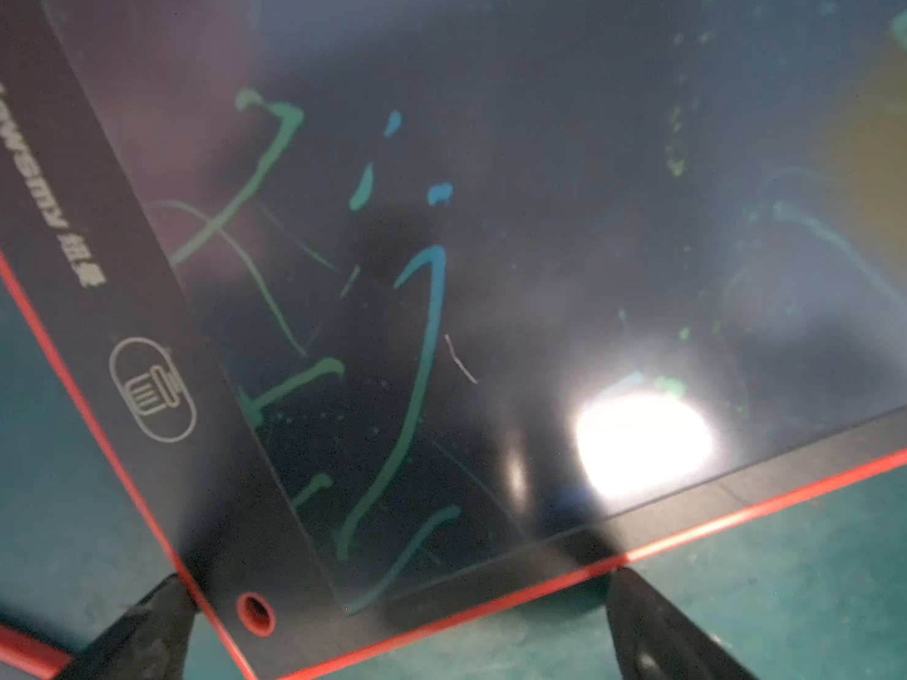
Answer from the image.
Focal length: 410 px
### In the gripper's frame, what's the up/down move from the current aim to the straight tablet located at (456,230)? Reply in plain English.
In the tool frame, the up-or-down offset from the tool line to the straight tablet located at (456,230) is 7 cm up.

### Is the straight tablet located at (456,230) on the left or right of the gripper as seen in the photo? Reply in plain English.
Aligning the TCP with the straight tablet located at (456,230) requires a shift to the right.

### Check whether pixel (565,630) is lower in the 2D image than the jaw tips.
Yes.

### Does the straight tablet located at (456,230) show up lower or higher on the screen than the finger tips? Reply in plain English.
The straight tablet located at (456,230) is higher in the frame.

